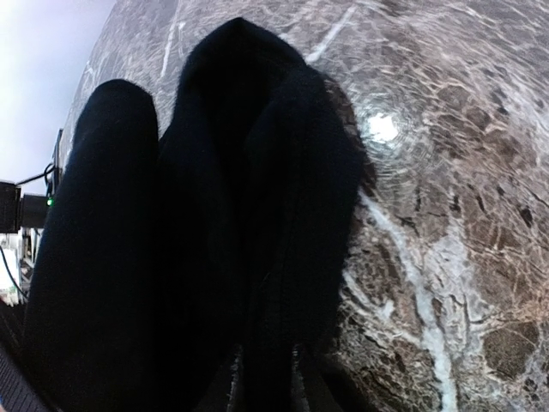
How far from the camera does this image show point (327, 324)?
8.8cm

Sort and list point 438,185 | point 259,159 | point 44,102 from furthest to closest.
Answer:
point 44,102 > point 259,159 > point 438,185

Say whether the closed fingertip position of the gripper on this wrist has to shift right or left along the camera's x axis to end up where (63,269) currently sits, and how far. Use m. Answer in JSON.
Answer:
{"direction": "left", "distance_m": 0.053}

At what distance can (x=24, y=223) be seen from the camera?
0.380m

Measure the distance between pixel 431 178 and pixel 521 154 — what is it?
1.07 inches

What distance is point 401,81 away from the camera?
80mm

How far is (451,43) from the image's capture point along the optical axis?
0.224ft

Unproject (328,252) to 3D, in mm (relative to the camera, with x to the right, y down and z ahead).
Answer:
(19, 14, 89)

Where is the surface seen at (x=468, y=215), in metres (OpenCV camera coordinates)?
(0.054, 0.002, 0.066)

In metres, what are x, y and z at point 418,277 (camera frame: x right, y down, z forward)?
(0.043, 0.020, 0.074)

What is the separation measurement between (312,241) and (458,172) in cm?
4.8

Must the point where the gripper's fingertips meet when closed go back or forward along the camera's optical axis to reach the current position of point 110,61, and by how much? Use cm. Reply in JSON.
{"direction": "forward", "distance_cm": 20.6}

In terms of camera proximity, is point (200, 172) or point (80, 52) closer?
point (200, 172)

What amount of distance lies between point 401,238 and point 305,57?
0.077 m

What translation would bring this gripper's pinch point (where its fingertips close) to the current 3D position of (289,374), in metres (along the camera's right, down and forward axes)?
(0.007, 0.003, -0.008)

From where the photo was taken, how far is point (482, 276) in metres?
0.061

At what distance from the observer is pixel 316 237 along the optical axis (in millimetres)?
90

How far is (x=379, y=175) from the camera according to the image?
3.30 inches

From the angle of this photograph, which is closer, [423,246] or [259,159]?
[423,246]

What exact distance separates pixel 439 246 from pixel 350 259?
0.092 feet

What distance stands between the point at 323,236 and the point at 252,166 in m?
0.032

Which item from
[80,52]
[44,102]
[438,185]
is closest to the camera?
[438,185]

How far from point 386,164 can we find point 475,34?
0.171ft

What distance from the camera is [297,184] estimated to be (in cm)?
9.2

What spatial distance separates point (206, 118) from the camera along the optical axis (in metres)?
0.100

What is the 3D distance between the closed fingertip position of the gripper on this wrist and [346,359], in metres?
0.027

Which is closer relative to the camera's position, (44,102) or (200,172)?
(200,172)
